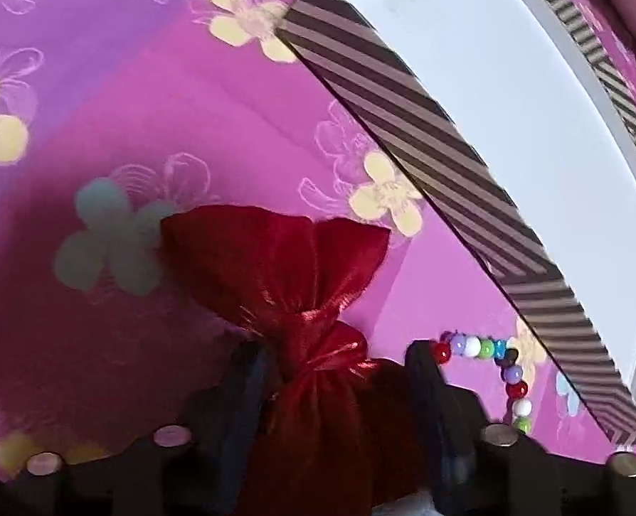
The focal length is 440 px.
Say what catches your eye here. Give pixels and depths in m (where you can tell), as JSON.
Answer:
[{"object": "red satin bow", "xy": [309, 332], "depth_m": 0.109}, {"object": "multicoloured bead bracelet", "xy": [487, 368]}, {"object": "striped tray", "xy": [452, 162], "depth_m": 0.156}]

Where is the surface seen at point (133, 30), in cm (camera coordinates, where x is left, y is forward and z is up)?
(6.8, 13.2, 8.1)

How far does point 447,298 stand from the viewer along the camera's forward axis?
181 millimetres

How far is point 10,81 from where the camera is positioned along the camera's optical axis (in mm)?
109

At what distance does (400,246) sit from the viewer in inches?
6.83

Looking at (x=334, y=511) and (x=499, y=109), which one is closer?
(x=334, y=511)

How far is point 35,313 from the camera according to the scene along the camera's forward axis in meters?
0.11

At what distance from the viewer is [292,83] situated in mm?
161

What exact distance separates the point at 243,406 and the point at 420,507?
5.8 centimetres

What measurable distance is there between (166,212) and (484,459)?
111mm

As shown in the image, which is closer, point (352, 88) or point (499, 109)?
point (352, 88)

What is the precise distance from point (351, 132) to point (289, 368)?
103 millimetres

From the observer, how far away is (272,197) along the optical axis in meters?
0.15

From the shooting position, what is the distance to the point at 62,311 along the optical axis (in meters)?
0.11

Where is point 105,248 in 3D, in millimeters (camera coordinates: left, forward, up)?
(64, 120, 2)

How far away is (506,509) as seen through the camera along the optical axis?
5.9cm

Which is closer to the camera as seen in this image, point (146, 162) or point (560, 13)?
point (146, 162)

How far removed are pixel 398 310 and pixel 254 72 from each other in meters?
0.11
